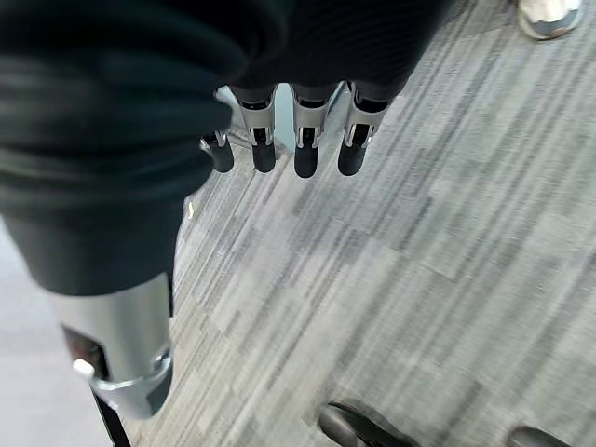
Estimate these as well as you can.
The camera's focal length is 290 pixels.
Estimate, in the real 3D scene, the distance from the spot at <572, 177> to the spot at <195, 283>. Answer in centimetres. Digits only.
96.0
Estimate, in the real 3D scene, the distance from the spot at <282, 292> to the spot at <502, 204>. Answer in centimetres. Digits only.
51.1
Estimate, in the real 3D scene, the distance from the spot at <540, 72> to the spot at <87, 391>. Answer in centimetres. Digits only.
163.5
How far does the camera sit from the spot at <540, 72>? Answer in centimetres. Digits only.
57.6
